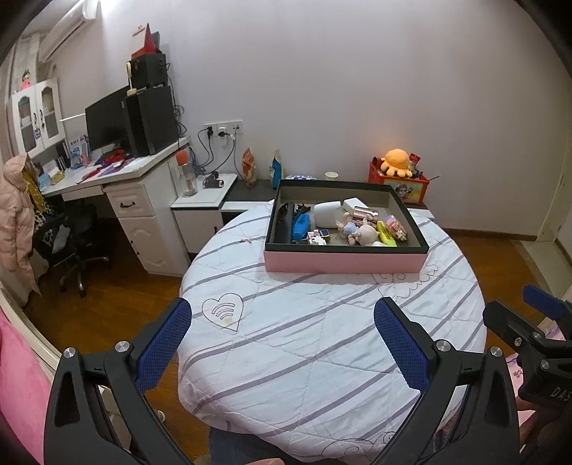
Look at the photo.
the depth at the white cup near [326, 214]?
Somewhere near 42.8 cm.

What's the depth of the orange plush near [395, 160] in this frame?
It's 103.1 cm away.

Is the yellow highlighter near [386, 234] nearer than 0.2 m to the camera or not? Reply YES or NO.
NO

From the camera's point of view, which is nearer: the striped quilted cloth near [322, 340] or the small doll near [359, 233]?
The striped quilted cloth is closer to the camera.

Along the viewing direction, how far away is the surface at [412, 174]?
The surface at [412, 174] sits about 107.0 cm away.

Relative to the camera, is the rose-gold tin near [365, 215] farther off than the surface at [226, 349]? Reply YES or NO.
YES

